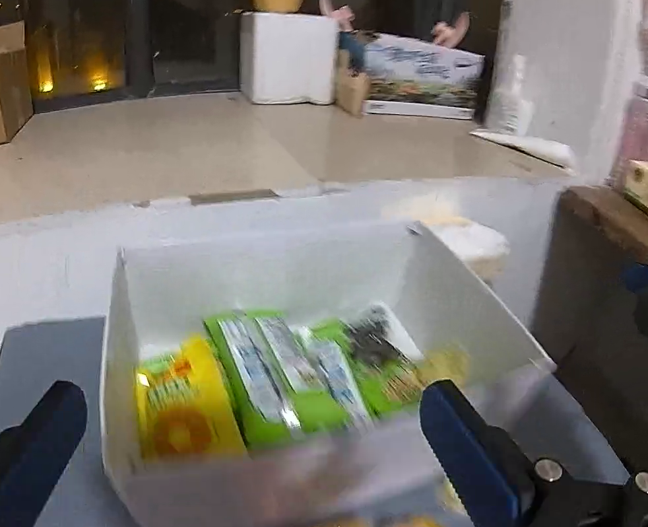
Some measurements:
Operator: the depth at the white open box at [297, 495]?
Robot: 220 millimetres
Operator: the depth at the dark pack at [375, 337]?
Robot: 390 millimetres
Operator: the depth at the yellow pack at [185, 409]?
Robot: 273 millimetres
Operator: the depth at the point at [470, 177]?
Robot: 519 millimetres
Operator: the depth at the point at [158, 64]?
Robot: 758 millimetres
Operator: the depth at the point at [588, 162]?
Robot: 631 millimetres
